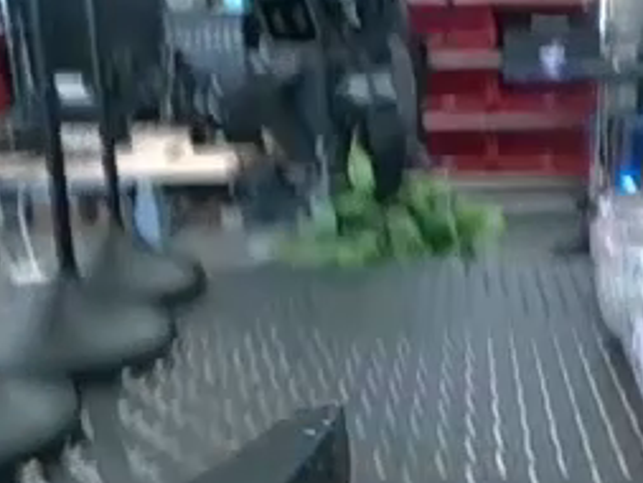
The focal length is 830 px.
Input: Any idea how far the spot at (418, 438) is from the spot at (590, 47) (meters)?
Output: Roughly 3.888 meters.
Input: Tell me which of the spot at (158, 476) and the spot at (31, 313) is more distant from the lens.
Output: The spot at (31, 313).
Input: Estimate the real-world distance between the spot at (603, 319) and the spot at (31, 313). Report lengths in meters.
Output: Roughly 0.206 meters.
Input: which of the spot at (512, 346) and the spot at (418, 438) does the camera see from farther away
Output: The spot at (512, 346).
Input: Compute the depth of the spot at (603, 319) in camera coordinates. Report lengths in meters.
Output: Roughly 0.298 meters.
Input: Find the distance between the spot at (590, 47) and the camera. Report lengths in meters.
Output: Roughly 3.781 meters.
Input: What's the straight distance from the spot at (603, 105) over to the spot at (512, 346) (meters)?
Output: Roughly 3.765 meters.
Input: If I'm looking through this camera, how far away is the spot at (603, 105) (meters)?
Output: Roughly 3.770 meters.
